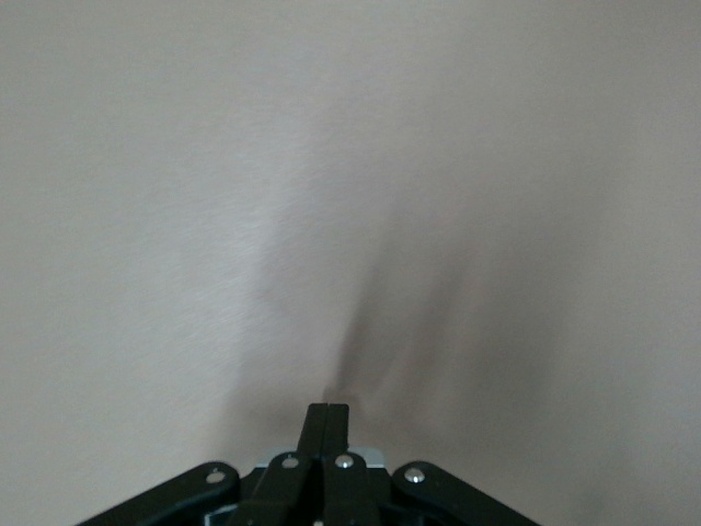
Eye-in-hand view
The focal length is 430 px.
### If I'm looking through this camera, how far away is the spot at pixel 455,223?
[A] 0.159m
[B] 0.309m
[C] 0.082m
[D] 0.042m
A

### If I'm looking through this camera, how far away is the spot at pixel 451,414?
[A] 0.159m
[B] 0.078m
A

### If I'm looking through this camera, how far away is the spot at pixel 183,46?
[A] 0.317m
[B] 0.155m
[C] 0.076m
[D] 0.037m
B

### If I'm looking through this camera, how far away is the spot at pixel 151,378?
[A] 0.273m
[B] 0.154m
B

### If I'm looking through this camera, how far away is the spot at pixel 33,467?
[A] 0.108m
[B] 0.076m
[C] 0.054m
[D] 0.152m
D

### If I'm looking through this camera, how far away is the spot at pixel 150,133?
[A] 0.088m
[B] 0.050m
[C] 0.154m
C

